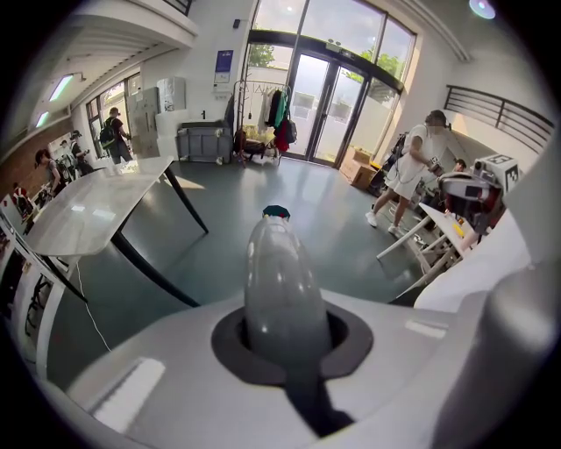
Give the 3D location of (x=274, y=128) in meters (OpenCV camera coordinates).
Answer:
(-0.144, -1.624, 2.008)

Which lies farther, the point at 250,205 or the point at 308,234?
the point at 250,205

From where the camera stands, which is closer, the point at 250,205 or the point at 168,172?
the point at 168,172

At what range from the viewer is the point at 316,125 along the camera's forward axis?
2452 millimetres

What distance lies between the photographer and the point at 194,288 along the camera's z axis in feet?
2.477

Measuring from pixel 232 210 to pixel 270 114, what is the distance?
1.782 m

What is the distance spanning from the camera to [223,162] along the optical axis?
86.51 inches

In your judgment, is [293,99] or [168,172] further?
[293,99]

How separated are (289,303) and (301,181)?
2234 mm

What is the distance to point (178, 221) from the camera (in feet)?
3.672

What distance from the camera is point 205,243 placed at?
102.4cm

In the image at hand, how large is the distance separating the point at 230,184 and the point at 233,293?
1.429m

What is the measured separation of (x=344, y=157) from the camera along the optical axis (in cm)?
279.1

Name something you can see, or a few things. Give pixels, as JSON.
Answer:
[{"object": "rounded grey handle", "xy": [282, 286]}]

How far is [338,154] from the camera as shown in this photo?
9.353 feet

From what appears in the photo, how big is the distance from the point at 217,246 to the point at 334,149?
3173 mm

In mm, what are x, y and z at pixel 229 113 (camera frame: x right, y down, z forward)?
(-977, -1974, 1902)

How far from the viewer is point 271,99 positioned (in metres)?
1.717
